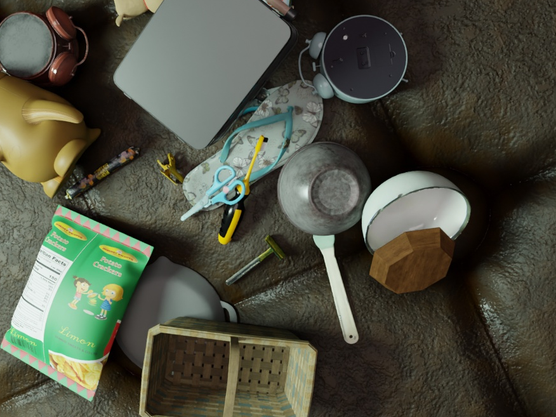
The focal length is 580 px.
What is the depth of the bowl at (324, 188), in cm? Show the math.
Opposite edges: (277, 188), (371, 188)
True span across the line of sight ≈ 13.9 cm
Span in pixels = 371 - 277 = 94 px
Distance from the camera = focal length · true span / span in pixels = 580 · 13.9 / 94 = 85.8 cm
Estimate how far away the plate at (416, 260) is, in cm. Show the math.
Opposite edges: (371, 260), (451, 260)
True span across the line of sight ≈ 11.6 cm
Span in pixels = 451 - 371 = 80 px
Distance from the camera = focal length · true span / span in pixels = 580 · 11.6 / 80 = 84.1 cm
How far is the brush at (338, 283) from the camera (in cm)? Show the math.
Opposite edges: (323, 235), (350, 343)
True span across the line of sight ≈ 17.6 cm
Span in pixels = √((350 - 323)² + (343 - 235)²) = 111 px
Distance from the camera = focal length · true span / span in pixels = 580 · 17.6 / 111 = 92.0 cm
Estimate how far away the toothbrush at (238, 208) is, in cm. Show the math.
Opposite edges: (262, 135), (221, 244)
True span across the line of sight ≈ 17.7 cm
Span in pixels = √((262 - 221)² + (244 - 135)²) = 116 px
Distance from the camera = focal length · true span / span in pixels = 580 · 17.7 / 116 = 88.5 cm
